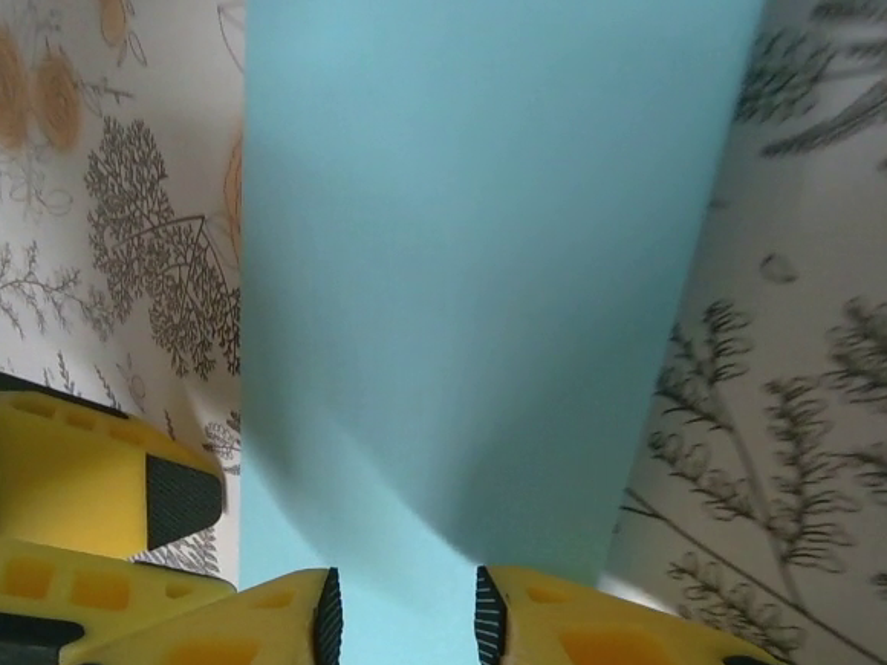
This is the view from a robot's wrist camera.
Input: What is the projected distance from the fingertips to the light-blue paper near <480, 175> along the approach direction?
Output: About 0.033m
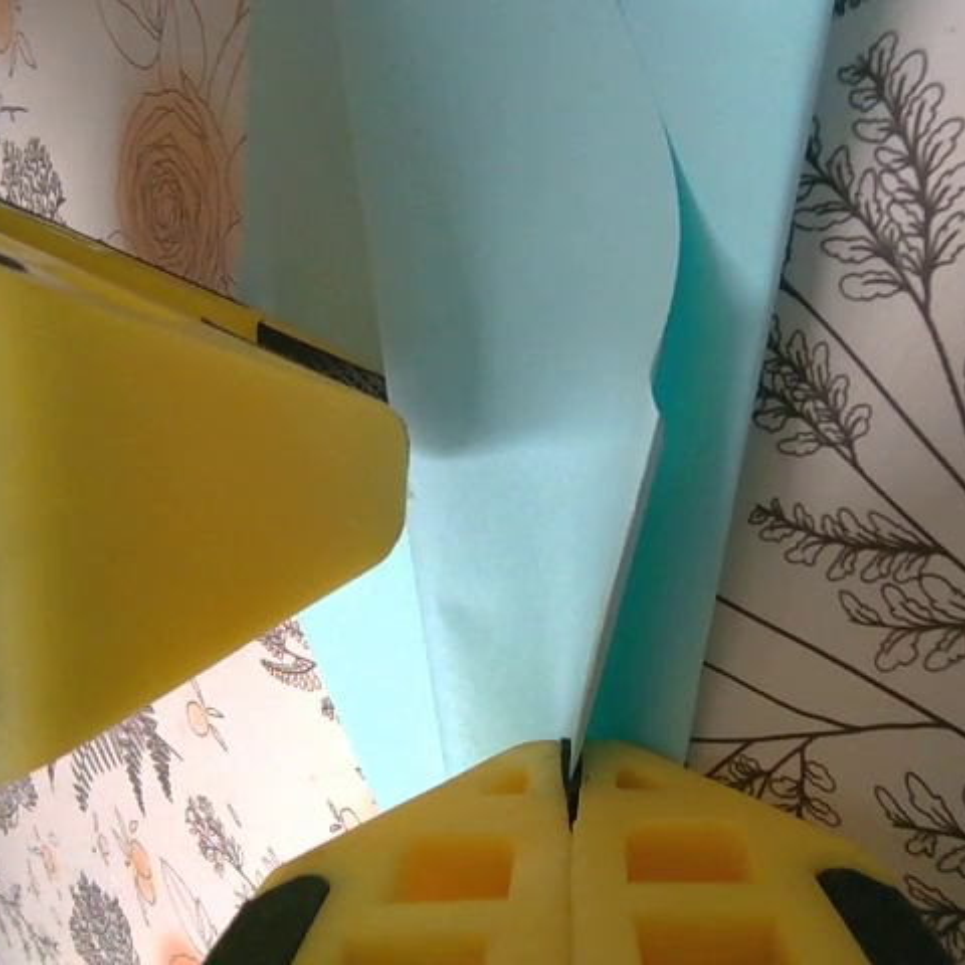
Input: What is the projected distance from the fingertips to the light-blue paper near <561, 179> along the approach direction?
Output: About 0.019m
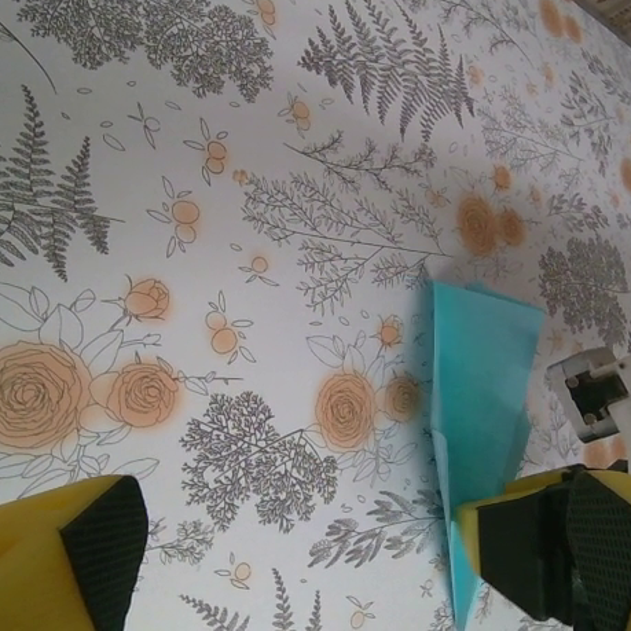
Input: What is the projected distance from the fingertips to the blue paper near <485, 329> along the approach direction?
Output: About 0.227m
